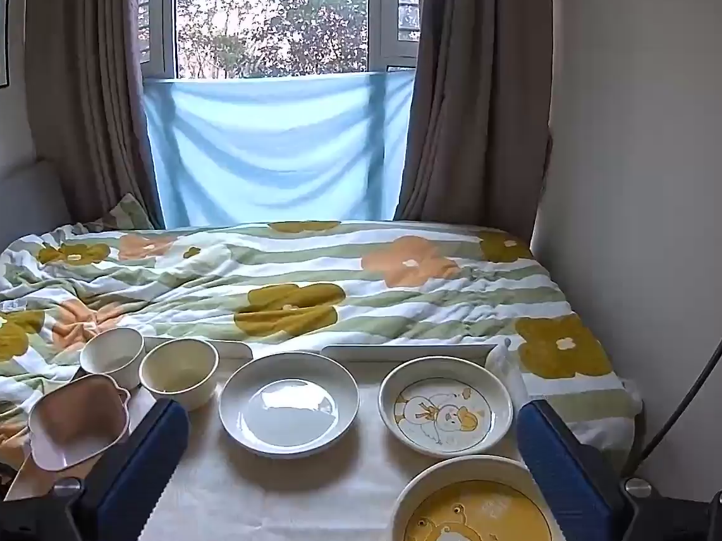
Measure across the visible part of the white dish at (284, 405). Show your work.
Real size ≈ 18.0 cm
Edge pixels: (219, 405), (358, 405)
Size in the image = 358 - 219 = 139 px
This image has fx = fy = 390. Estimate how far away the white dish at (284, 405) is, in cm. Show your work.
Distance from the camera = focal length · real size / size in the image = 390 · 18.0 / 139 = 50.5 cm
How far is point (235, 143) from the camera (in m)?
1.548
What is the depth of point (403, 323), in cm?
96.0
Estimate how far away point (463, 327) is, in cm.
95.8
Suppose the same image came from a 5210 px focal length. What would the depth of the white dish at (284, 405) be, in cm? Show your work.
Distance from the camera = focal length · real size / size in the image = 5210 · 18.0 / 139 = 674.7 cm
